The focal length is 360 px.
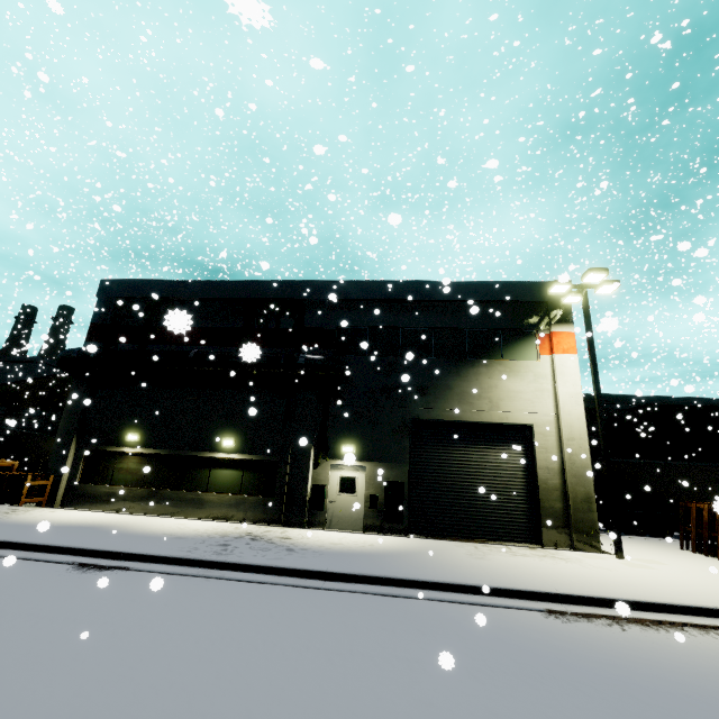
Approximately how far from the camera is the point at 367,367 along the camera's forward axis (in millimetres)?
16156

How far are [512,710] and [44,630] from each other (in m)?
6.38

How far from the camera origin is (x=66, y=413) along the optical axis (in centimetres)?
1667

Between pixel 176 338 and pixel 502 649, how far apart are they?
17.3 m

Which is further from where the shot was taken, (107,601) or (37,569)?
(37,569)

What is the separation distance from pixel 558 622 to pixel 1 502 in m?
20.7

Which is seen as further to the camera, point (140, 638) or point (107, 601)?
point (107, 601)

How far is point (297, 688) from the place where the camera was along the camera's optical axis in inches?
166

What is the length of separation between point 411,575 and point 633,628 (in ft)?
13.5

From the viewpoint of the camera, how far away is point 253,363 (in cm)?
1541

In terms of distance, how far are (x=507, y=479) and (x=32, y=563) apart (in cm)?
1487

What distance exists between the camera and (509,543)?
45.0ft

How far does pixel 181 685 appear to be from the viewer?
13.5 ft

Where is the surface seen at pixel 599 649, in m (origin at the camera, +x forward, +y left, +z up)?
(5.70, -3.80, -4.60)

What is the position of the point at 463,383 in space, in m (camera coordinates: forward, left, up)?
(15.53, -4.49, -1.04)

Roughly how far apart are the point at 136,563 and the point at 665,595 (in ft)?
39.3

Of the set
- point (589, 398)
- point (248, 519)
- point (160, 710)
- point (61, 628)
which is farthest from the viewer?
point (589, 398)

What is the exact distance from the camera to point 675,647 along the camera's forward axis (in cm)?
595

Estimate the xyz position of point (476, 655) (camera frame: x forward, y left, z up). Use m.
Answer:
(5.26, -1.72, -4.33)

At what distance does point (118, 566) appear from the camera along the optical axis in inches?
324

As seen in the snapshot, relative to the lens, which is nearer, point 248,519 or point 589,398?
point 248,519

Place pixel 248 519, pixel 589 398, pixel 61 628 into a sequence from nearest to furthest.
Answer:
pixel 61 628, pixel 248 519, pixel 589 398

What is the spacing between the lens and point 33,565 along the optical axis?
812 centimetres
